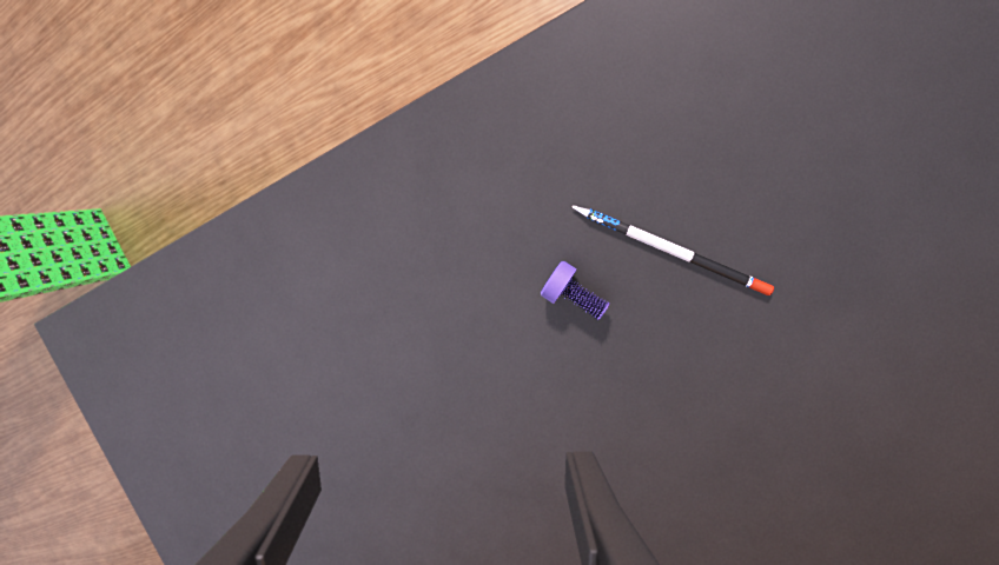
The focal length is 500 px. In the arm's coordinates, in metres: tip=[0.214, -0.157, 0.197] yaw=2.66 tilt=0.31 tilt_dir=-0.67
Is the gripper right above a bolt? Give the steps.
Bolt: at (571, 290)
Going straight down, the gripper lands at: (578, 269)
Offset right in the picture ≈ -0.001 m
Offset up in the picture ≈ -0.011 m
Picture right, in the arm's axes = (cos(yaw), sin(yaw)) = (cos(2.66), sin(2.66)) = (-0.886, 0.463)
Picture up, in the arm's axes = (-sin(yaw), cos(yaw)) = (-0.463, -0.886)
Move = offset right × picture right + offset up × picture up = -0.001 × (-0.886, 0.463) + (-0.011) × (-0.463, -0.886) = (0.006, 0.009) m
New position = tip + move = (0.214, -0.157) + (0.006, 0.009) = (0.220, -0.148) m
Length of the move = √(0.006² + 0.009²) = 0.011 m
Lined up (within 0.02 m)? 0.011 < 0.02, so yes
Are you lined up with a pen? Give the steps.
Pen: at (677, 251)
Going straight down, the gripper lands at: (578, 269)
Offset right in the picture ≈ 0.069 m
Offset up in the picture ≈ 0.018 m
Picture right, in the arm's axes = (cos(yaw), sin(yaw)) = (cos(2.66), sin(2.66)) = (-0.886, 0.463)
Picture up, in the arm's axes = (-sin(yaw), cos(yaw)) = (-0.463, -0.886)
Move = offset right × picture right + offset up × picture up = 0.069 × (-0.886, 0.463) + 0.018 × (-0.463, -0.886) = (-0.069, 0.016) m
New position = tip + move = (0.214, -0.157) + (-0.069, 0.016) = (0.145, -0.141) m
Length of the move = √((-0.069)² + 0.016²) = 0.071 m
Lined up (within 0.02 m)? 0.071 ≥ 0.02, so no
